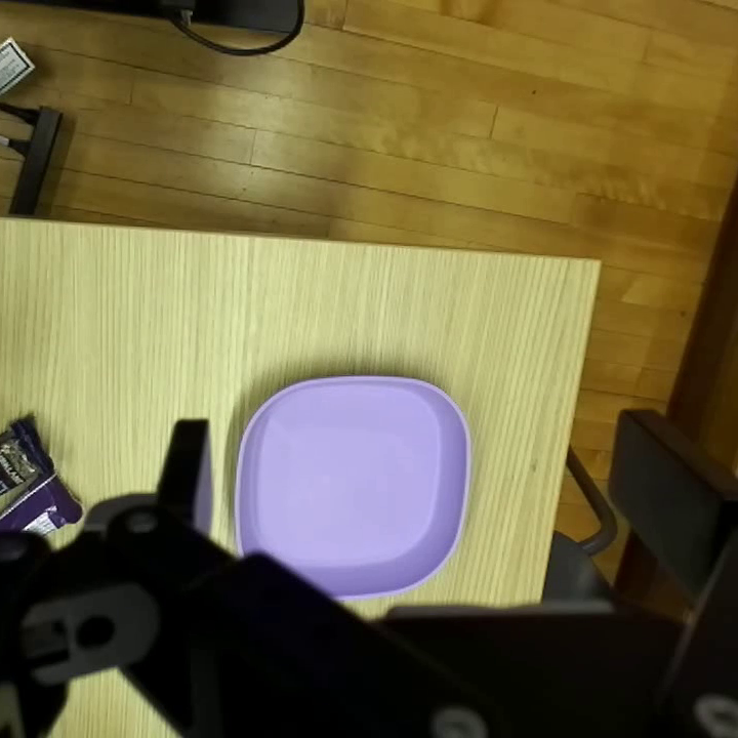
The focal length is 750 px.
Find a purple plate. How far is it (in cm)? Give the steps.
Location: (353, 462)
Opposite edges: (236, 487), (467, 487)
Apparent size = 467 - 236 = 231 px
True size: about 18.7 cm
Depth = focal length * true size / apparent size = 750 * 18.7 / 231 = 60.7 cm
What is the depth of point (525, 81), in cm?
137.7
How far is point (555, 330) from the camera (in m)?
0.600
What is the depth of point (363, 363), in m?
0.581
